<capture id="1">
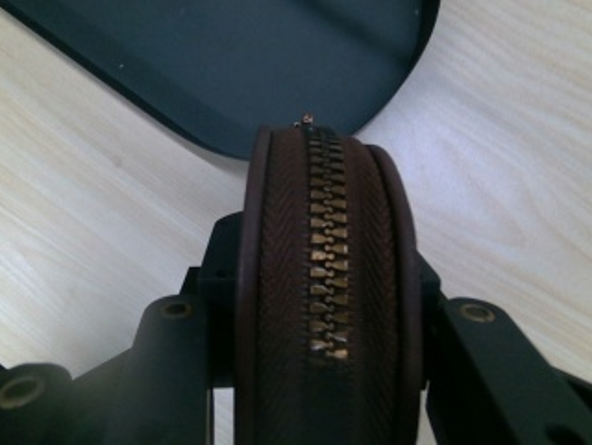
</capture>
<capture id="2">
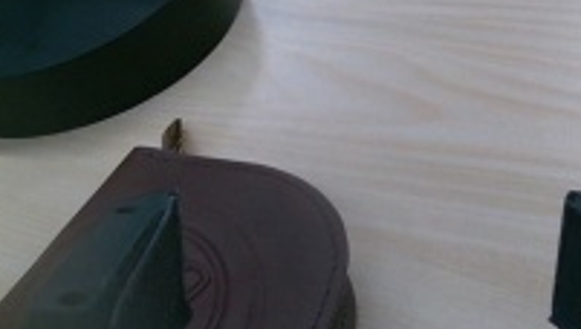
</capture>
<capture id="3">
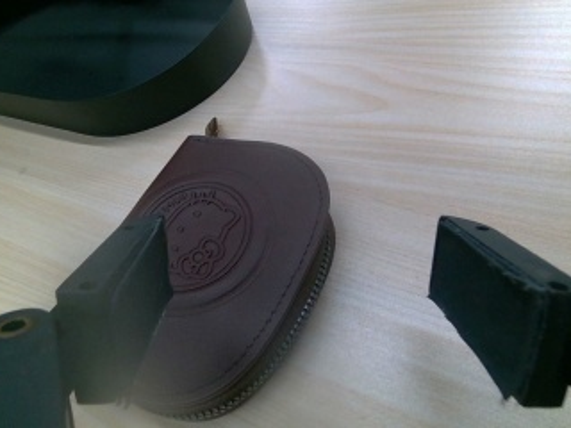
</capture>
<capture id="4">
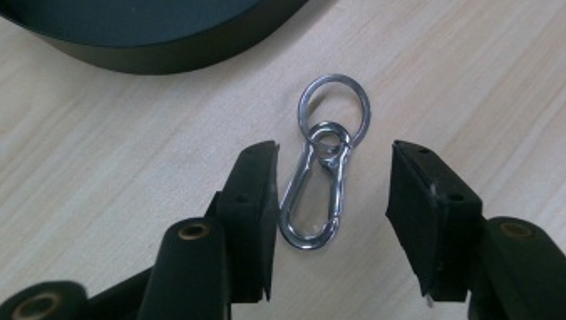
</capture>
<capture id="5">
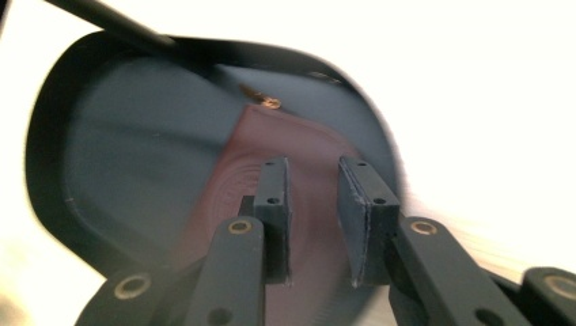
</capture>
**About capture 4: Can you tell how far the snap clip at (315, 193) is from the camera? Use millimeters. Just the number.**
144

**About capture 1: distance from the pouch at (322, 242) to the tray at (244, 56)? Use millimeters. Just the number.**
168

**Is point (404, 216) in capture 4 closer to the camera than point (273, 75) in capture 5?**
Yes.

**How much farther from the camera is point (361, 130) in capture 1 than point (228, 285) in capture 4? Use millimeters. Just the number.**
148

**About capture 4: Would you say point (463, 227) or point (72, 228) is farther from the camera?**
point (72, 228)

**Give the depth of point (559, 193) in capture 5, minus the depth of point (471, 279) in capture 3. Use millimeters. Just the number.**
29

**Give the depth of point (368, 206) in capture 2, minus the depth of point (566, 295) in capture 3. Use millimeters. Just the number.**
127

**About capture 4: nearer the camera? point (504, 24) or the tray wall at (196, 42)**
tray wall at (196, 42)

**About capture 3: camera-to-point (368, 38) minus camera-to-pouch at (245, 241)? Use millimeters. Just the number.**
88

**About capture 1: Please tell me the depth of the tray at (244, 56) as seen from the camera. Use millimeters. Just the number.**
210

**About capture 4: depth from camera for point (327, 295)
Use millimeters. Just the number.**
140

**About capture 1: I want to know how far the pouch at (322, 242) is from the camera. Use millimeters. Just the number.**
72

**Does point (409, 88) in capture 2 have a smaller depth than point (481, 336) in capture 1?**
No.

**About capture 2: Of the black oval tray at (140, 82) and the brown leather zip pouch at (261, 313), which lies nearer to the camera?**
brown leather zip pouch

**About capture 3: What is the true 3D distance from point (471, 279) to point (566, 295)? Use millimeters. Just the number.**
20

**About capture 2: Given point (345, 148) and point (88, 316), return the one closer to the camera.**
point (88, 316)

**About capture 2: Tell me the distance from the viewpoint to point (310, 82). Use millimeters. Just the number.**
235

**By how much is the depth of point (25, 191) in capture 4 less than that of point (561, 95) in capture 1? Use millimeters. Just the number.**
59

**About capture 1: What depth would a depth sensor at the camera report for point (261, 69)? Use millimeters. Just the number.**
210

